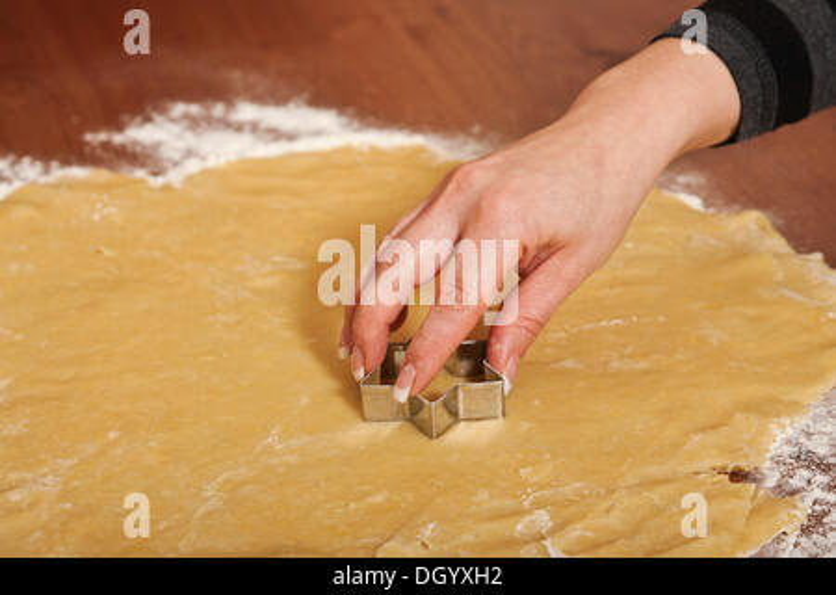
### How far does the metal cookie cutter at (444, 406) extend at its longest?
57 mm

